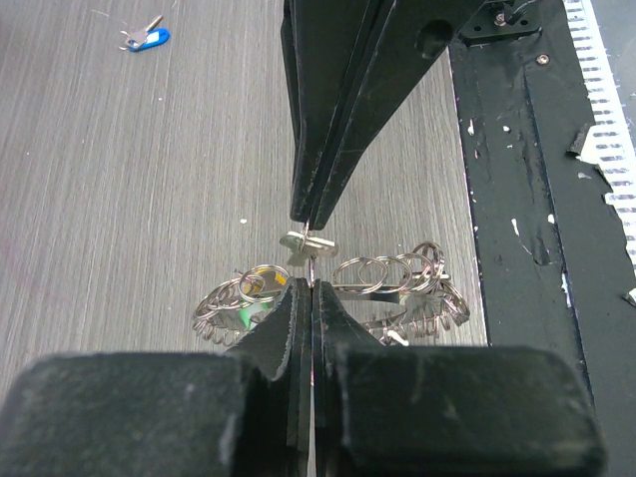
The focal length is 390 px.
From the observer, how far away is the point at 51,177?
39.4 cm

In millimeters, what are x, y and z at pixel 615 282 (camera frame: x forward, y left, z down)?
(276, -213, 32)

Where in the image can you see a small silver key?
(307,241)

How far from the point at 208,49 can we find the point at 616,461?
0.489 meters

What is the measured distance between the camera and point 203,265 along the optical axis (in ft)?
1.097

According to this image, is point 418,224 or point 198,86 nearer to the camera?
point 418,224

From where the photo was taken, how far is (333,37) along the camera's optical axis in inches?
3.86

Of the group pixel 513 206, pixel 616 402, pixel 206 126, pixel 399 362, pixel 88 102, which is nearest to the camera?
pixel 399 362

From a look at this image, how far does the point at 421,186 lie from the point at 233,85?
215mm

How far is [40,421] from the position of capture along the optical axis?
1.21 inches

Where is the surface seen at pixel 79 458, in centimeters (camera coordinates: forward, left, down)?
(2.9, 1.8, 1.7)

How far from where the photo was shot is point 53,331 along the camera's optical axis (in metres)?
0.338

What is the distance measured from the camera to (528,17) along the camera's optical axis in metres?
0.355

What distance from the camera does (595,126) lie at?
317 millimetres

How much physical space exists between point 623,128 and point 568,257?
12.3 cm

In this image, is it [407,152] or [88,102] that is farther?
[88,102]

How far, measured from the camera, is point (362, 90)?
0.107 m

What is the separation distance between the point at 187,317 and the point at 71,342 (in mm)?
106
